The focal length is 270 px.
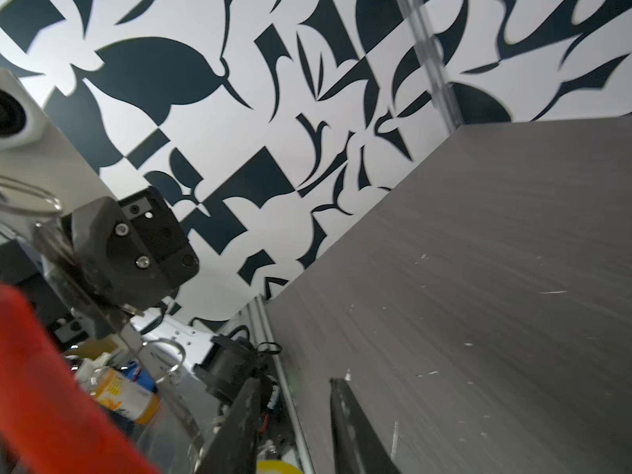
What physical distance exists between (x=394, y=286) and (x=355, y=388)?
182mm

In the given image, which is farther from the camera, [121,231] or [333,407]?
[121,231]

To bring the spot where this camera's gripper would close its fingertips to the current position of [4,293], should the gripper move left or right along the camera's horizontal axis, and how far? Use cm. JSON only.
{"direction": "left", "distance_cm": 5.0}

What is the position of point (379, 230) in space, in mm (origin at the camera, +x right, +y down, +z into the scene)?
(147, -12, 645)

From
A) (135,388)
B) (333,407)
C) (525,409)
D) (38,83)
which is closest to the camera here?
(333,407)

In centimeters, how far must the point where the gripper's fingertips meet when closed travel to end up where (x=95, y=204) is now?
14.6

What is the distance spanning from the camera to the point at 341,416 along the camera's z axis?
0.256ft

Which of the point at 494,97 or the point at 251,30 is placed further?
the point at 494,97

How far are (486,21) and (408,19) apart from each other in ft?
0.613

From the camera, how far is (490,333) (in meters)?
0.359

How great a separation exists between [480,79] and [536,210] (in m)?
0.388

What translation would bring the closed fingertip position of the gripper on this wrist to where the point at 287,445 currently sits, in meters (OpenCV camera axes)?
(-0.035, 0.242, 0.299)

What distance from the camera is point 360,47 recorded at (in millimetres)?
674

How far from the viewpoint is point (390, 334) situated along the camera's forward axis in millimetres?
436

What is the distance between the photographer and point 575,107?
55.7cm

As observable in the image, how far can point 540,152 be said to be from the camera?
533mm

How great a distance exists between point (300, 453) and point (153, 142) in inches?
24.61

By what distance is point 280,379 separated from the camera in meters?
0.491

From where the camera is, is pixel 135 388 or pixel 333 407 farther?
pixel 135 388

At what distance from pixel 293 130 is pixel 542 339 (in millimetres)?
595

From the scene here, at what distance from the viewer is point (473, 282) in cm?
42.0

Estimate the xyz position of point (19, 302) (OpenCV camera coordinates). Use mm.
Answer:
(-57, 12, 46)

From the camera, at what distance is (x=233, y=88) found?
59.6cm

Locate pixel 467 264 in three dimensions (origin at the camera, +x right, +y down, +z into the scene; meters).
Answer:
(0.242, 0.042, 0.450)

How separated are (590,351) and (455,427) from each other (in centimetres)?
15.6

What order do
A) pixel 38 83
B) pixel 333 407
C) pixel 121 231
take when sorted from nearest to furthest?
pixel 333 407 < pixel 121 231 < pixel 38 83

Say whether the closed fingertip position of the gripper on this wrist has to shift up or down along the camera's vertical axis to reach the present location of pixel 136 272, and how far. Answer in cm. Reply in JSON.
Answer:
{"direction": "up", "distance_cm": 3.1}
